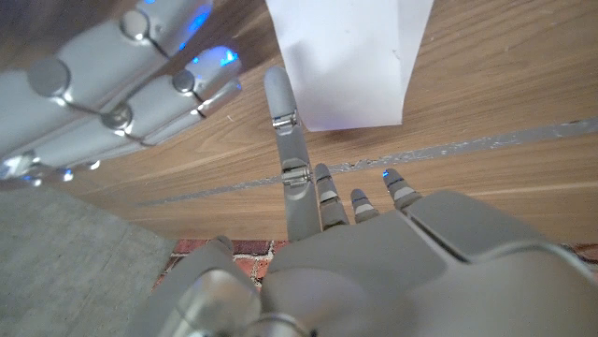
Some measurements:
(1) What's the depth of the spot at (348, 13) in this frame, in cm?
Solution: ~14.8 cm.
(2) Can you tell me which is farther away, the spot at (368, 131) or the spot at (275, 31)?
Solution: The spot at (368, 131).
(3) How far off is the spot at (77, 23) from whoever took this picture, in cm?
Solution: ~19.8 cm.
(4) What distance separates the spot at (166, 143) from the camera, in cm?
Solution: ~32.7 cm.
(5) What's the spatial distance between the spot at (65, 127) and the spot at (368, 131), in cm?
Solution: ~24.0 cm.
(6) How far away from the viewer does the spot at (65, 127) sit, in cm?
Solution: ~11.5 cm.
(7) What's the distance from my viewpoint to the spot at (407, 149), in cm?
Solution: ~24.1 cm.
